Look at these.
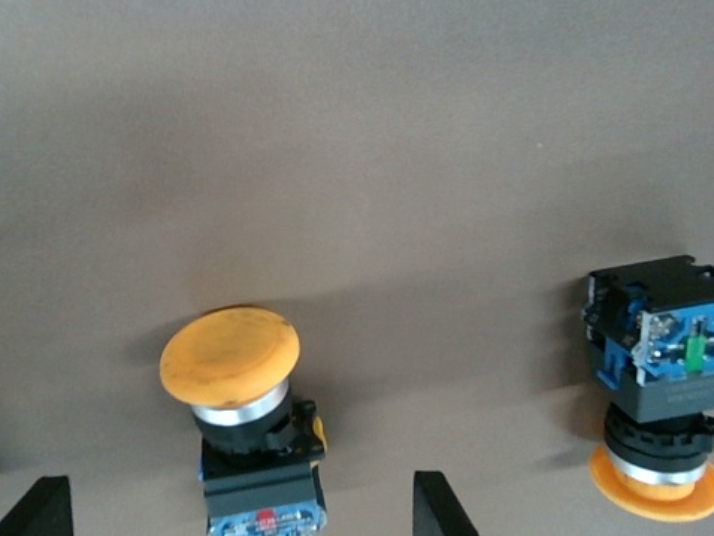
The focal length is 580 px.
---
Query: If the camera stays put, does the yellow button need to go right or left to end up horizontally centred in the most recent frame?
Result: right
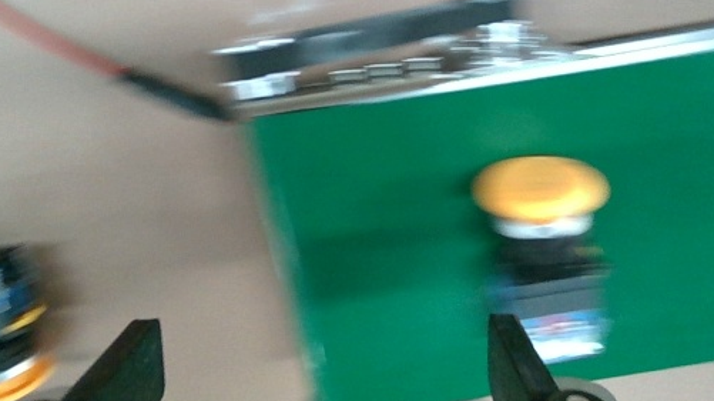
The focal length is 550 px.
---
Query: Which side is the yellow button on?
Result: right
